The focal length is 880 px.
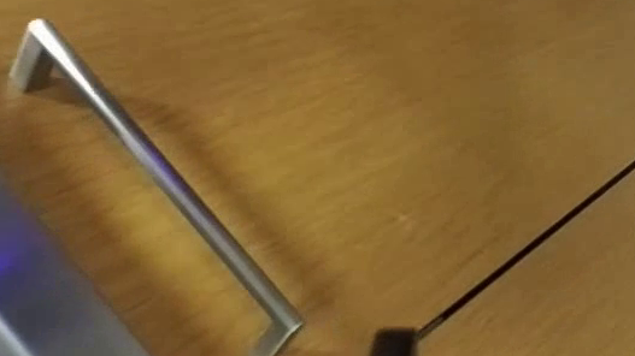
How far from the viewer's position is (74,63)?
0.41 meters

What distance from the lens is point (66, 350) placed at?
0.32 m

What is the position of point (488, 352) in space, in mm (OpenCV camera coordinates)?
(88, 91, 446)

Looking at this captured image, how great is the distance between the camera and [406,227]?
0.48 metres

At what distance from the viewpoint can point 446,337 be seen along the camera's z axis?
0.44 metres

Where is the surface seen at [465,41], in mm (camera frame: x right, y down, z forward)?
(108, -100, 649)

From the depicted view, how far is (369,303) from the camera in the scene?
429mm

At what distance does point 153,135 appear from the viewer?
0.44 metres

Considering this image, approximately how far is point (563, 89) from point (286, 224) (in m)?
0.33

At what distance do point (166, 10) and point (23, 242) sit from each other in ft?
0.67

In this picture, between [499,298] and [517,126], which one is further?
[517,126]

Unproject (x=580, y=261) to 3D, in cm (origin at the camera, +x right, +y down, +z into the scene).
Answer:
(16.4, 5.2, 53.7)

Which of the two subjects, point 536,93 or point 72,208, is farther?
point 536,93

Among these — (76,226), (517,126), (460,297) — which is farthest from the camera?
(517,126)

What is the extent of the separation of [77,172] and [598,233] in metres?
0.33

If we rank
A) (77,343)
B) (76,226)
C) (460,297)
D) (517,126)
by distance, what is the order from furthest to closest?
(517,126) → (460,297) → (76,226) → (77,343)

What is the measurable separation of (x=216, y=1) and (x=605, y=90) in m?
0.34

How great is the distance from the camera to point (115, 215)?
15.51 inches

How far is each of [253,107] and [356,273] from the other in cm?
10.9

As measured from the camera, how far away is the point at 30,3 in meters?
0.46

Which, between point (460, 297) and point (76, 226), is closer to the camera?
point (76, 226)

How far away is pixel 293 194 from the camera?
1.501 ft

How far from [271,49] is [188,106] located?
0.08 m
